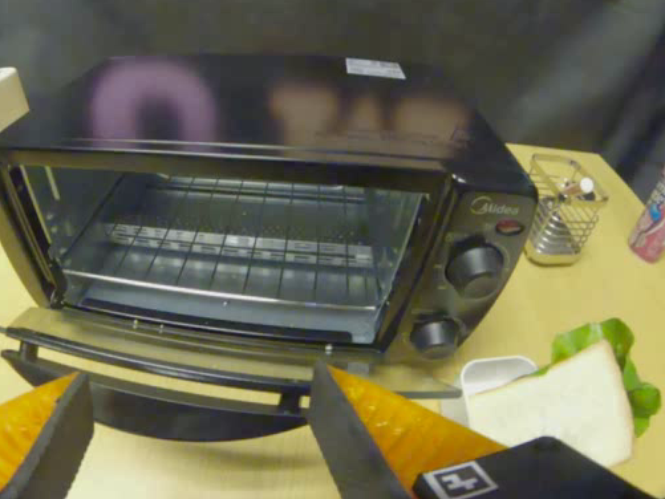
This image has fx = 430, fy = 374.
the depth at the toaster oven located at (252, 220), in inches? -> 16 inches
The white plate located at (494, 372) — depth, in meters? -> 0.32 meters
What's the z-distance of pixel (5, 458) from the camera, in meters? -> 0.07 meters
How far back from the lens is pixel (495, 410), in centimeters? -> 29 centimeters
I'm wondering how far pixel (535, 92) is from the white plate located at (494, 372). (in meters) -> 0.59 meters
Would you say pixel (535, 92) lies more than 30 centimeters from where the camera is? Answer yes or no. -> yes
